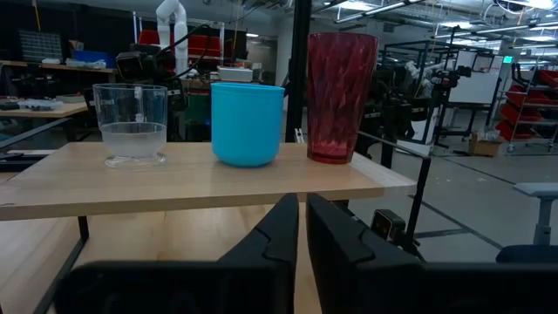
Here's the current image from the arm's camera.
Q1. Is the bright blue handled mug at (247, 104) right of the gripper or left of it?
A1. Left

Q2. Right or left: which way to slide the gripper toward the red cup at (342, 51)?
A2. Right

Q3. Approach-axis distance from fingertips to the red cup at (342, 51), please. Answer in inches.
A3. 9.9 in

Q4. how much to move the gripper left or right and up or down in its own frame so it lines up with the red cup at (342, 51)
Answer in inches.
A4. Right 2.3 in and up 2.4 in

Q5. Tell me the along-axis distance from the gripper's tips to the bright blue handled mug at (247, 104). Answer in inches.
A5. 8.1 in

